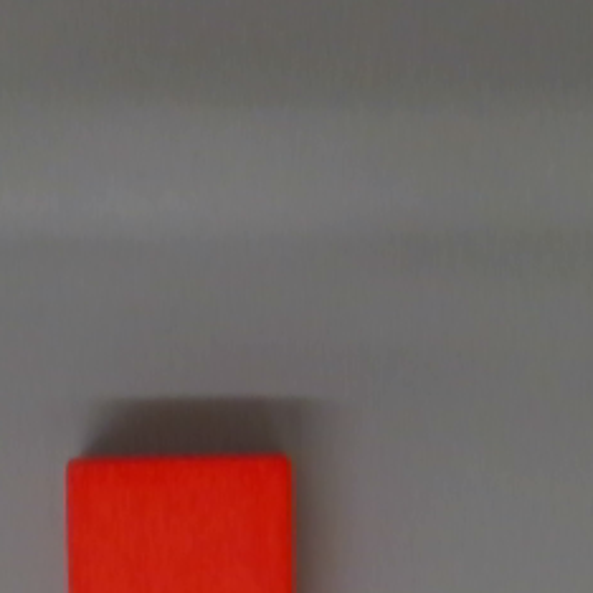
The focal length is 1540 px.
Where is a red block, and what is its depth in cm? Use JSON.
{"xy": [178, 541], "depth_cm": 30.7}
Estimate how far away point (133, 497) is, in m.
0.307
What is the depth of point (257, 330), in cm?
32.3
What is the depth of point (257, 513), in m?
0.307
